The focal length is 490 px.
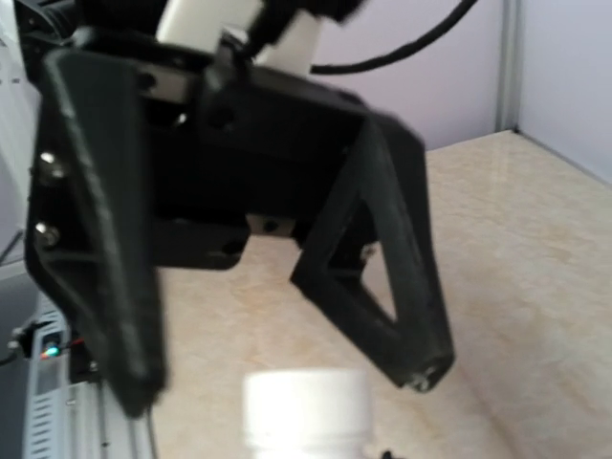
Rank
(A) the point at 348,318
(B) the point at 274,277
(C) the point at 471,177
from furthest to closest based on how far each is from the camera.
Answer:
(C) the point at 471,177 → (B) the point at 274,277 → (A) the point at 348,318

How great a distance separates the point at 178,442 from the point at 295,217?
338 mm

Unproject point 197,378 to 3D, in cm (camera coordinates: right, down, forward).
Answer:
(-10.7, 15.3, 48.4)

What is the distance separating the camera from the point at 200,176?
148mm

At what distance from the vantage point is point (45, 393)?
0.48 metres

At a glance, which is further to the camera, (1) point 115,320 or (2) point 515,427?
(2) point 515,427

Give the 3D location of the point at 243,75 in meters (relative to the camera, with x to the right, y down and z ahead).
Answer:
(-0.017, -0.044, 0.135)

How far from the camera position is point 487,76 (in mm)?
872

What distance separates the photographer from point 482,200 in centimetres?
69.2

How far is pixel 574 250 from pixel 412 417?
0.33m

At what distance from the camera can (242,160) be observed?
149 millimetres

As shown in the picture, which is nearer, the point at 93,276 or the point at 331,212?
the point at 93,276

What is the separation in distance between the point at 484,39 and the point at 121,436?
84.4 cm

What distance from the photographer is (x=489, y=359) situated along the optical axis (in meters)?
0.46

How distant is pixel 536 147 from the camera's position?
81.2 centimetres

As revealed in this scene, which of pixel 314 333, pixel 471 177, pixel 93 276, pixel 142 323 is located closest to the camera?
pixel 142 323

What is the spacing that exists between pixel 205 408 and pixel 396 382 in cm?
37.2

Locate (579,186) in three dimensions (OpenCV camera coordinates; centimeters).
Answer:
(43.1, -6.6, 69.1)

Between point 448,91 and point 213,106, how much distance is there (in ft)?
2.67

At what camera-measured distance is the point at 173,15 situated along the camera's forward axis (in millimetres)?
133

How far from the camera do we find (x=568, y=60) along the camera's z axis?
2.414ft

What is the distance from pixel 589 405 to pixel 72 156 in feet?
1.53

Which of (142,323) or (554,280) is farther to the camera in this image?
(554,280)
